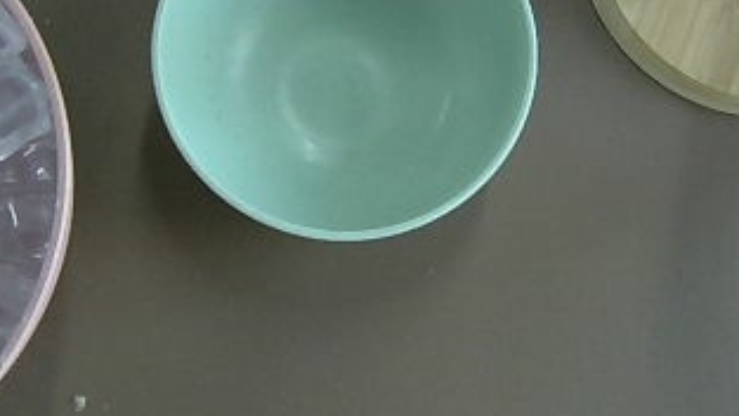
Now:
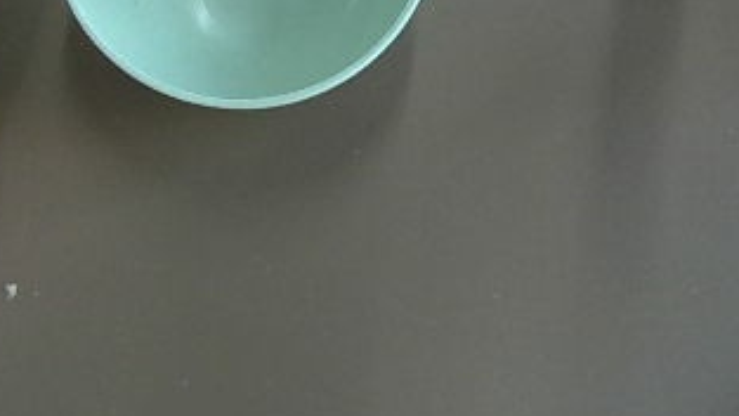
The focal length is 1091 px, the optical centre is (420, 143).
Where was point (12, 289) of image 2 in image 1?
[81, 401]
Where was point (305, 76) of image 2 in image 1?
[396, 209]
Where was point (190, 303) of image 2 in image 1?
out of view
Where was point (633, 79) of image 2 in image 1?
[704, 206]
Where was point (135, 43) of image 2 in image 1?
[227, 164]
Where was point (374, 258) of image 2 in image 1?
[447, 379]
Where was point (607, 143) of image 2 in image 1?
[678, 269]
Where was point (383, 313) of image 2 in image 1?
out of view
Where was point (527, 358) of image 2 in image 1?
out of view
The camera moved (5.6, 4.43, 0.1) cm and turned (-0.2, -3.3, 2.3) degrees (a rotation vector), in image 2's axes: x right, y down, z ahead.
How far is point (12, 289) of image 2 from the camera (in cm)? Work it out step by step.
Same point in image 1: (81, 401)
Lens distortion: small
Without the rotation = (81, 401) rotated by (0.2, 3.3, -2.3) degrees = (159, 405)
Shift in x = 159 - 12 = 147 px
Pixels from centre = 159 - 420 = -261 px
Depth = (focal length * move right - pixels from centre * move ahead) / shift = (1091 * 5.6 - (-261) * 0.1) / 147 = (6109.6 - (-26.1)) / 147 = 6135.7 / 147 = 41.7 cm
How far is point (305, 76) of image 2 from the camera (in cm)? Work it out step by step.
Same point in image 1: (396, 209)
Lens distortion: small
Without the rotation = (396, 209) rotated by (0.2, 3.3, -2.3) degrees = (461, 205)
Shift in x = 461 - 305 = 156 px
Pixels from centre = 461 - 420 = 41 px
Depth = (focal length * move right - pixels from centre * move ahead) / shift = (1091 * 5.6 - 41 * 0.1) / 156 = (6109.6 - 4.1) / 156 = 6105.5 / 156 = 39.1 cm
